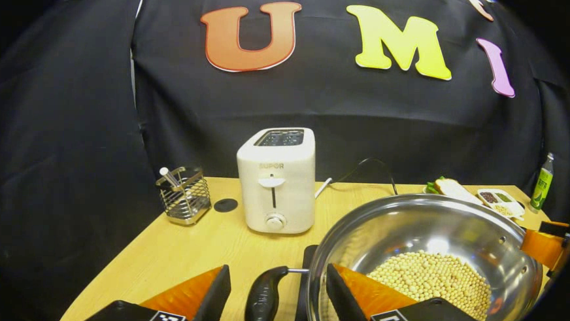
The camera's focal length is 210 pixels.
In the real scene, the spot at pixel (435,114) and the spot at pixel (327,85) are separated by 35.4 centimetres, point to point.
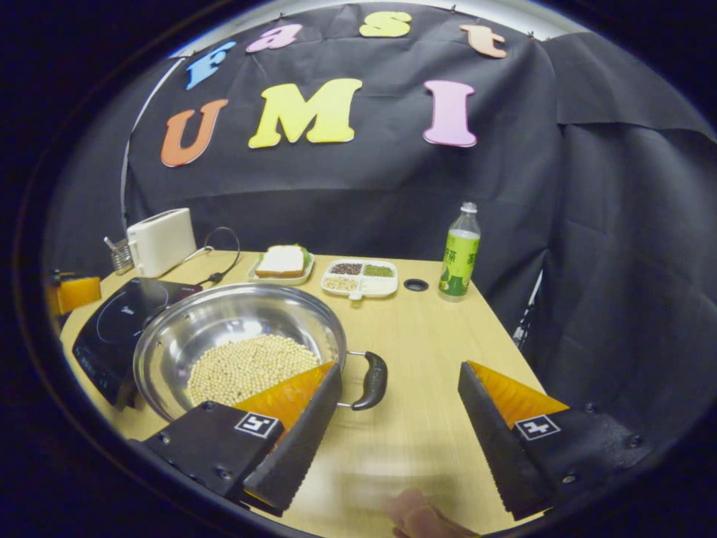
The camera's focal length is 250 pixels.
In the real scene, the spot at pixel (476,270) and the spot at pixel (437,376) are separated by 57.7 centimetres, point to point.
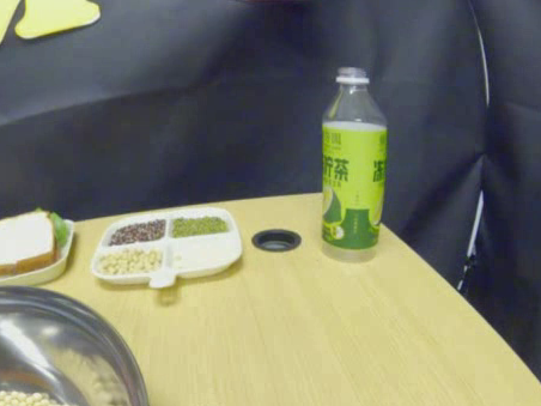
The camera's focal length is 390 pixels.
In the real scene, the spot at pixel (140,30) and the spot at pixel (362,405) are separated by 65.4 centimetres, point to point.
